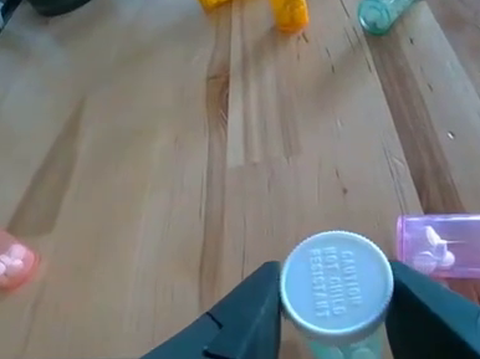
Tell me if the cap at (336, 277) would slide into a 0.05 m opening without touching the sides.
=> Yes.
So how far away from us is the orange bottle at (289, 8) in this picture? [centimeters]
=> 26.1 cm.
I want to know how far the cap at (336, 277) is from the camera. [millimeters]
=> 92 mm.
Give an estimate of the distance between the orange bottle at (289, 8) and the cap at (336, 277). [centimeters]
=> 22.4 cm.
